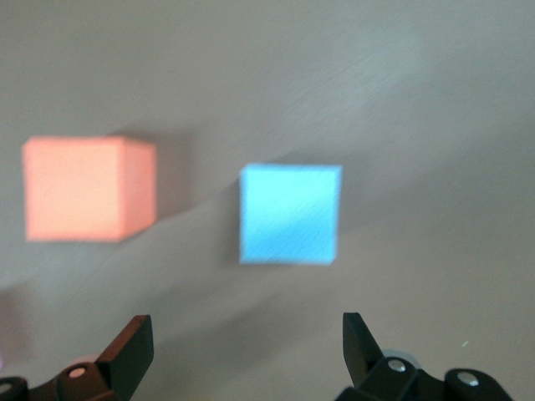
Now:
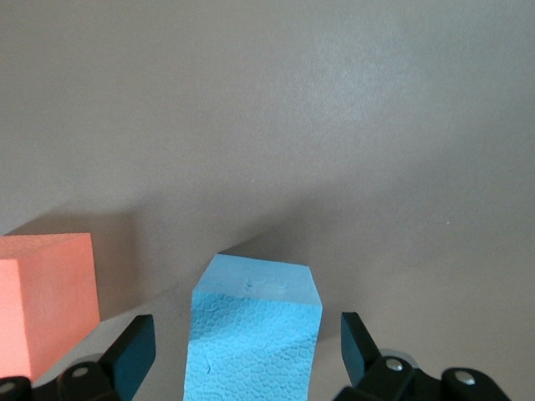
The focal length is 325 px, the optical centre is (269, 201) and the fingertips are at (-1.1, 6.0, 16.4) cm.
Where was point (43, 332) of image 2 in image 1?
[129, 202]
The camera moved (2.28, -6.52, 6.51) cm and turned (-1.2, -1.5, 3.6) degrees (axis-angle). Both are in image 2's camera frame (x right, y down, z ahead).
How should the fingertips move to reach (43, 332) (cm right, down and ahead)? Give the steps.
Match in image 1: (129, 202)
Lens distortion: small
Corrected for the turn = (129, 202) rotated by (1.2, 1.5, -3.6) degrees = (139, 204)
Parallax in y = 204 − 332 = -128 px
Pixels from centre = 204 − 201 = 3 px
Depth = (focal length × move down − pixels from centre × move ahead) ÷ parallax = (325 × (-6.52) − 3 × 6.51) ÷ (-128) = (-2119 − 19.53) ÷ (-128) = -2138.53 ÷ (-128) = 16.7 cm
Right of the camera ≈ -11.8 cm
Down from the camera ≈ 6.8 cm
From the fingertips = (right, down, depth) − fingertips = (-11.8, 6.8, 16.7) − (-1.1, 6.0, 16.4) = (-10.7, 0.8, 0.3) cm
Between the fingers? no
